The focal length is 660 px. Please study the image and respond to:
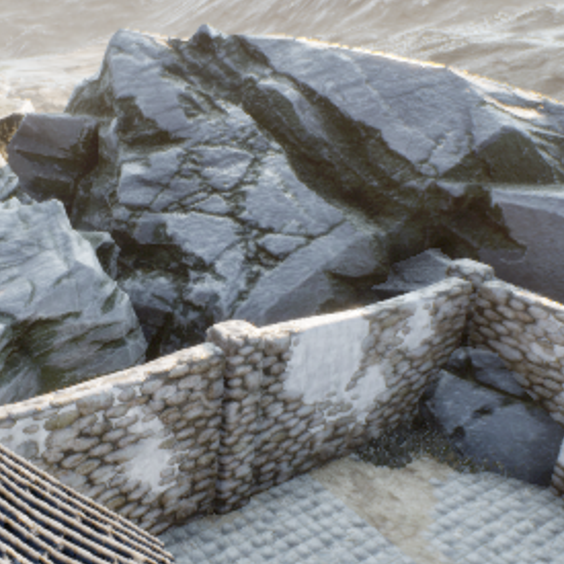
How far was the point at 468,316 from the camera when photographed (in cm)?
1408

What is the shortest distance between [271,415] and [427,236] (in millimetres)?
7039

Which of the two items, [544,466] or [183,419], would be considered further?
[544,466]

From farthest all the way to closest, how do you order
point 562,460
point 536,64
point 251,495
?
point 536,64 > point 562,460 > point 251,495

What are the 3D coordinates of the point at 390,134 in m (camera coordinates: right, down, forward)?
(2.58, -3.69, 16.93)

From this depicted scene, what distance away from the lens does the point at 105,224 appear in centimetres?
1644

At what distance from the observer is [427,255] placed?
16.3 metres

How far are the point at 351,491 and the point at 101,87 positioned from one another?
14472mm

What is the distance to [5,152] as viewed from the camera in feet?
66.7

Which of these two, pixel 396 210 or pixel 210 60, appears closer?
pixel 396 210

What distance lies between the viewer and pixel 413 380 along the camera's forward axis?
44.9 ft

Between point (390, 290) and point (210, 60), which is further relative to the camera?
point (210, 60)

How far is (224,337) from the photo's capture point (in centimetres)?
996

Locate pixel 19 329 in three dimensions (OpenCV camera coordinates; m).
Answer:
(-4.90, 0.88, 11.60)

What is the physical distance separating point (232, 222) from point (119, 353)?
156 inches

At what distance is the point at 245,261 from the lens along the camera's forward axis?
14.4 m

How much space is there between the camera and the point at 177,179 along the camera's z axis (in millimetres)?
16013

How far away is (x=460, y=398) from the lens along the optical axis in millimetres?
13751

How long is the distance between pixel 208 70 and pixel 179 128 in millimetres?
2962

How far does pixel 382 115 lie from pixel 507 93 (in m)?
3.79

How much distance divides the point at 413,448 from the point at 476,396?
64.2 inches

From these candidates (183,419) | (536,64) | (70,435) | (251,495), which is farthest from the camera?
(536,64)

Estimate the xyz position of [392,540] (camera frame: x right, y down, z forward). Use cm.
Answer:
(169, 415, 1110)
